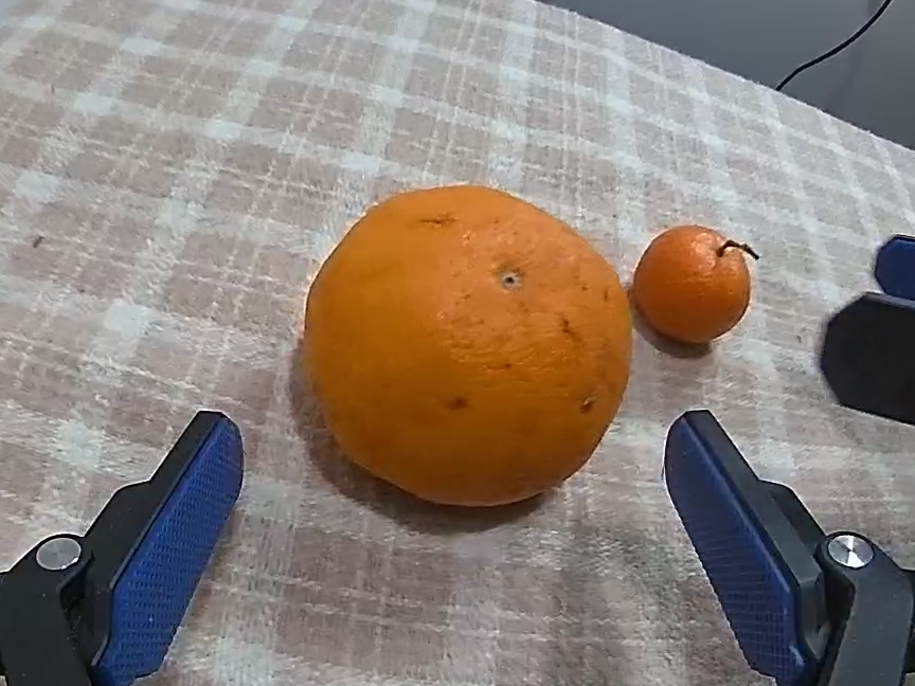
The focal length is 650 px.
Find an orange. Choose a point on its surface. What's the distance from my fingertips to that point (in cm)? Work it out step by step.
Where the fingertips would meet: pixel (452, 416), depth ≈ 13.1 cm
Orange: pixel (464, 324), depth ≈ 11.9 cm
Forward = object depth − fingertip depth = 11.9 − 13.1 = -1.2 cm
Right of the fingertips ≈ 0.2 cm
Down from the fingertips ≈ -2.1 cm
Total distance = √(forward² + right² + down²) = √((-1.2)² + 0.2² + (-2.1)²) = 2.4 cm
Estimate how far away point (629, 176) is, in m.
0.245
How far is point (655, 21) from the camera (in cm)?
49.0
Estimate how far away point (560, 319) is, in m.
0.126
